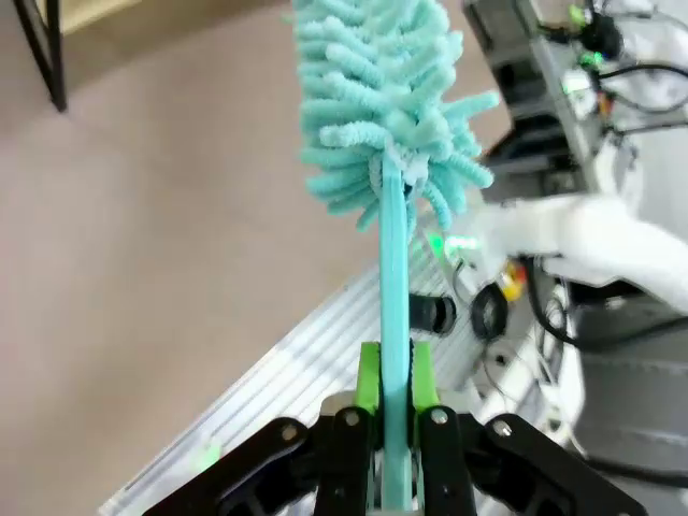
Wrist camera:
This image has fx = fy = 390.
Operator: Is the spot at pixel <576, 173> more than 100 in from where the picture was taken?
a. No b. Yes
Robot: a
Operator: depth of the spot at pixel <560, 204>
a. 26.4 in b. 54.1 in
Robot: a
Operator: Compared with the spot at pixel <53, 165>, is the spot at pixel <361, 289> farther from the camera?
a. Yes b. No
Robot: a
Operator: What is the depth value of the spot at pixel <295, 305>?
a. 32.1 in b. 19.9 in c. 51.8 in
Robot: b
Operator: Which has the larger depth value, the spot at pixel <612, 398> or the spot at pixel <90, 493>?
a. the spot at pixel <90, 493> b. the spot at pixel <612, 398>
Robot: b
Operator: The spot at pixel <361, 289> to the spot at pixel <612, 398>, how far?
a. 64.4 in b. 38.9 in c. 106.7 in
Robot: c
